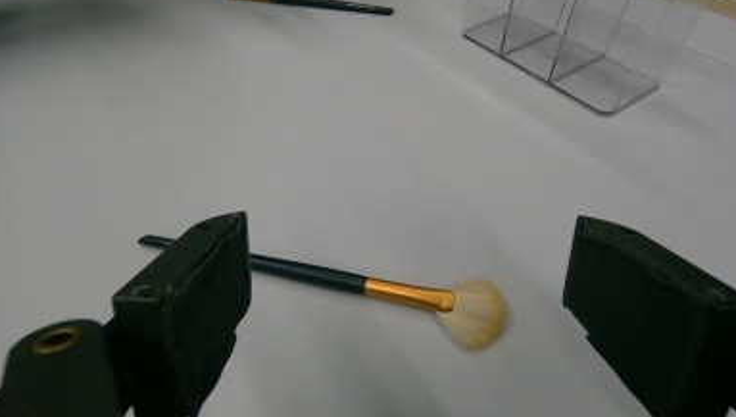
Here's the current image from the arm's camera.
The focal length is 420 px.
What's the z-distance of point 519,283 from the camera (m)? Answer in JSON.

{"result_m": 0.177}

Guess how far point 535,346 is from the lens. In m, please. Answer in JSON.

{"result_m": 0.159}

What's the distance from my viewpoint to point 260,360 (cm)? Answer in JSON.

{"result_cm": 16.1}

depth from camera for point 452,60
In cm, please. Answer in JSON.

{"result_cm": 29.0}

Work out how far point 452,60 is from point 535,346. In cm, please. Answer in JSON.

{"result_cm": 20.3}

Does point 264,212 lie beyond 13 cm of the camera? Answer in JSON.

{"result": true}

